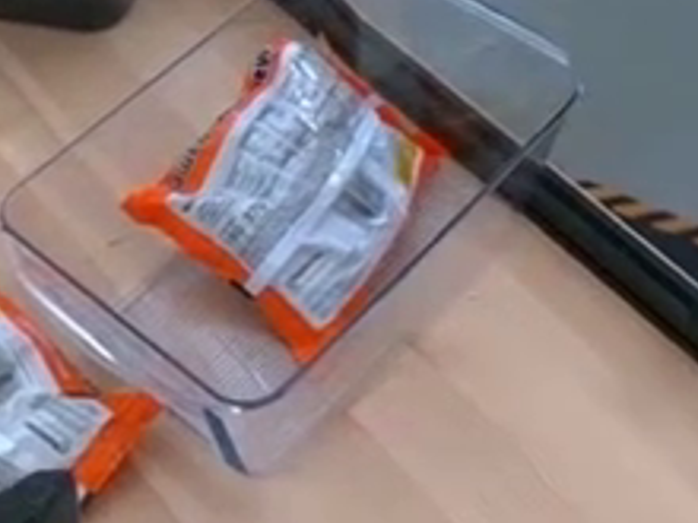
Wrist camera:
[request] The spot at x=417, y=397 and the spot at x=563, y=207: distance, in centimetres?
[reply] 13.0
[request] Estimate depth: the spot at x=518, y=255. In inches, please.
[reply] 21.4
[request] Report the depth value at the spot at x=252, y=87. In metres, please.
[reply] 0.515
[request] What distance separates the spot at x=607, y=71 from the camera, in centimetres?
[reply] 183.5
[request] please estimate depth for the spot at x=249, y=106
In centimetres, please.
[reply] 50.2
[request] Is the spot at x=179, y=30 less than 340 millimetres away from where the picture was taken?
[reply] Nope
